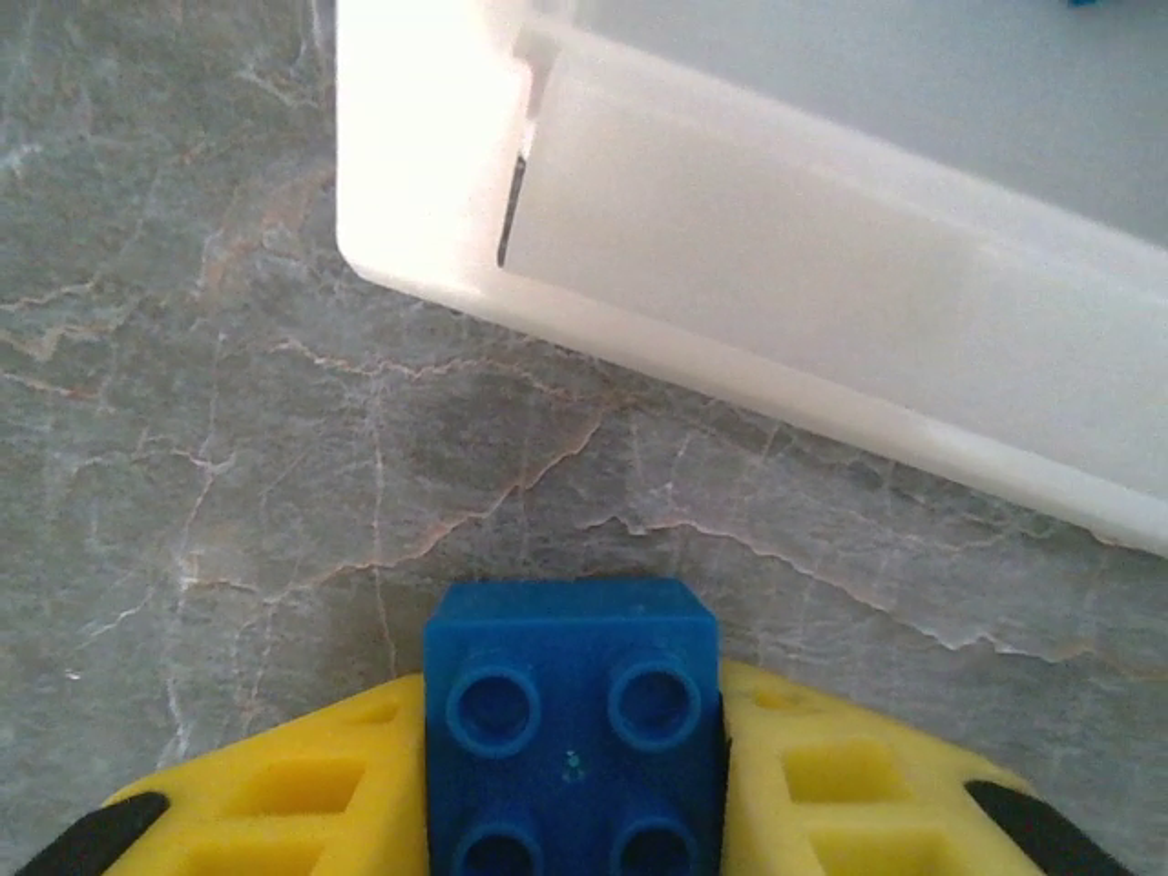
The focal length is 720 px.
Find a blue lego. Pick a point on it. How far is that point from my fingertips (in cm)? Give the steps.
Where the fingertips would meet: pixel (584, 705), depth ~ 9.4 cm
Blue lego: pixel (577, 740), depth ~ 7.6 cm
Forward = object depth - fingertip depth = 7.6 - 9.4 = -1.8 cm
Right of the fingertips ~ -0.1 cm
Down from the fingertips ~ -0.3 cm
Distance = sqrt(forward**2 + right**2 + down**2) = sqrt((-1.8)**2 + (-0.1)**2 + (-0.3)**2) = 1.8 cm
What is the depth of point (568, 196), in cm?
6.0
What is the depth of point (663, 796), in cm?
7.6
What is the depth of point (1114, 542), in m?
0.105
